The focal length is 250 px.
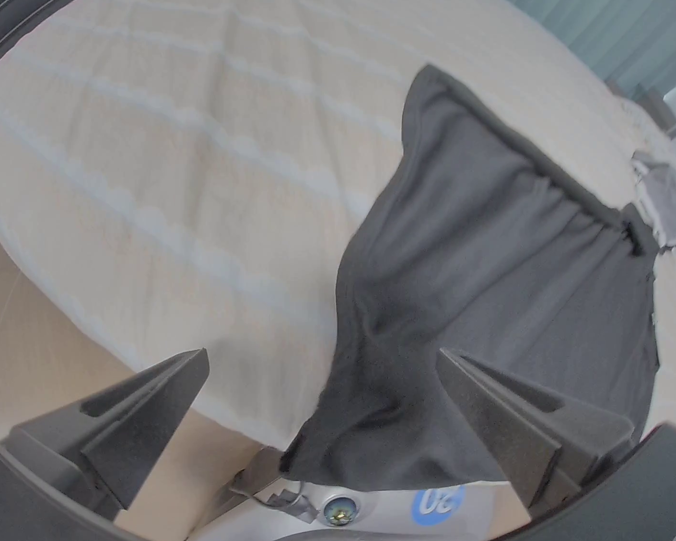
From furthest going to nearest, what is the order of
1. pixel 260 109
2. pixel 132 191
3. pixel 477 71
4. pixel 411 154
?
1. pixel 477 71
2. pixel 411 154
3. pixel 260 109
4. pixel 132 191

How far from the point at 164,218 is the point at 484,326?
0.219 meters

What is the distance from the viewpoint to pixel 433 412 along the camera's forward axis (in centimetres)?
13.9

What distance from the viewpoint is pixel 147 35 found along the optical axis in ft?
0.446

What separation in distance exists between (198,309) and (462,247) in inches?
6.89

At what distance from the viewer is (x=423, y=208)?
0.556 ft

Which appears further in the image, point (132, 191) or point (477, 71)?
point (477, 71)

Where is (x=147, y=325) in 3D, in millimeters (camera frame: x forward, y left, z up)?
(116, 105, -34)

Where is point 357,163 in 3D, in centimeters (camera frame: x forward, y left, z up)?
(16.5, -1.4, 7.5)

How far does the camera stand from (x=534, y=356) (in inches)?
6.50

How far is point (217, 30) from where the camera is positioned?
0.156 m

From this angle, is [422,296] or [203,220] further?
[422,296]

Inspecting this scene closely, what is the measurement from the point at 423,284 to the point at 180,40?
0.301 meters

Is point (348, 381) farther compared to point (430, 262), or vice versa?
point (430, 262)

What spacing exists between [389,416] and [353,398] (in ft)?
0.077

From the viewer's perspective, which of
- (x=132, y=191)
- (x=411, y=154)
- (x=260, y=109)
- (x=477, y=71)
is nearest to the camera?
(x=132, y=191)

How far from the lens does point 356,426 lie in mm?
132

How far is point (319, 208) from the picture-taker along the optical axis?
0.493ft

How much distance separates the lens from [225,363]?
0.125 m

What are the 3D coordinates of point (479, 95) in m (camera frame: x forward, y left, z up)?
(0.225, -0.170, 0.196)

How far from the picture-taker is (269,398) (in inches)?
5.06

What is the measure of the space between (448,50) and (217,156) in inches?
12.83

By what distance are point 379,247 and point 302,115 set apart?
0.112 meters
